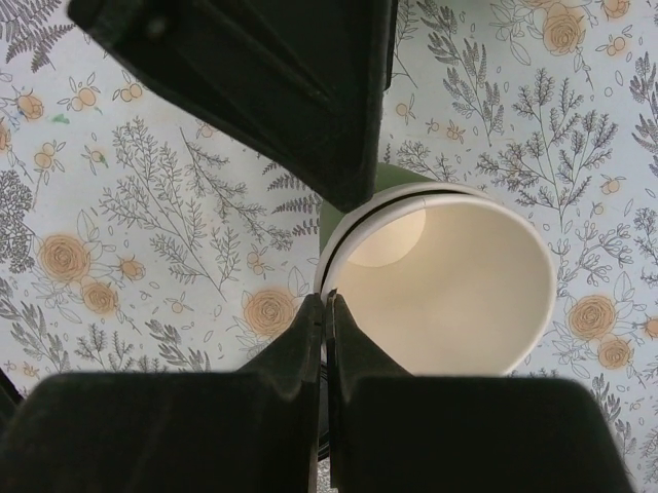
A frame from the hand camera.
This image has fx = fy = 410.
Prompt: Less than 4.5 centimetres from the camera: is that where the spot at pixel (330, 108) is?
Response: Nope

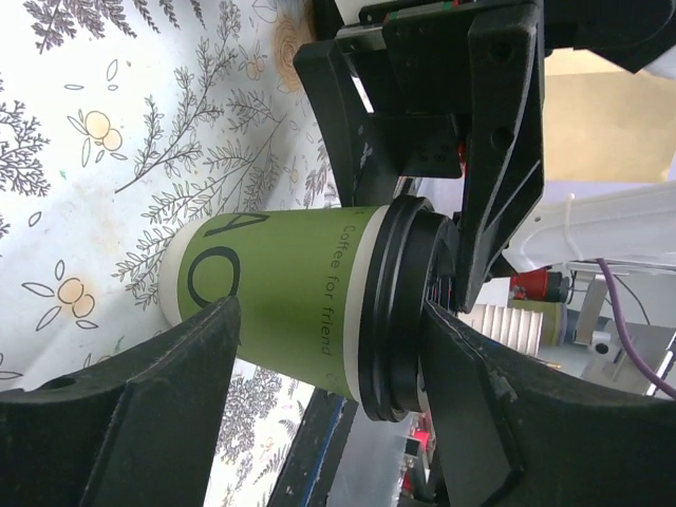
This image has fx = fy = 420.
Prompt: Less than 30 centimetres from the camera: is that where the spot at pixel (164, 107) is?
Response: Yep

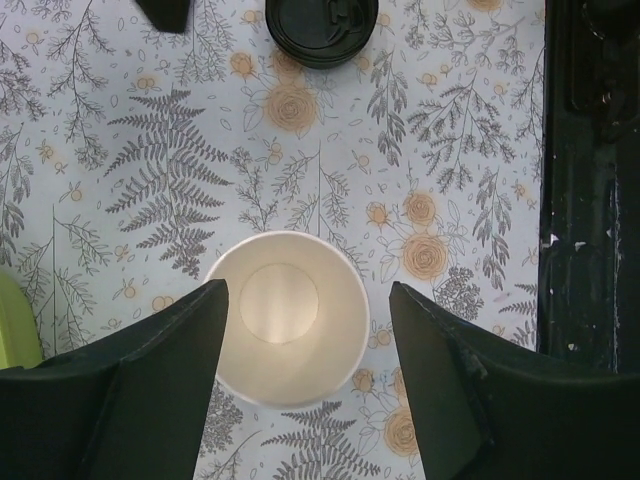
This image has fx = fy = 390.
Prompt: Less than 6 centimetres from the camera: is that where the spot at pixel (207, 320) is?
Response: Nope

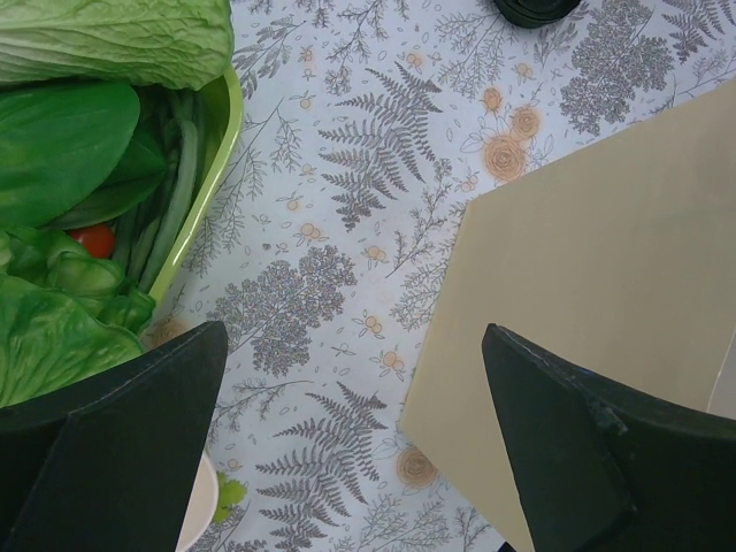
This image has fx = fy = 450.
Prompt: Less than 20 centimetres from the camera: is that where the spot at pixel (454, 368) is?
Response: Nope

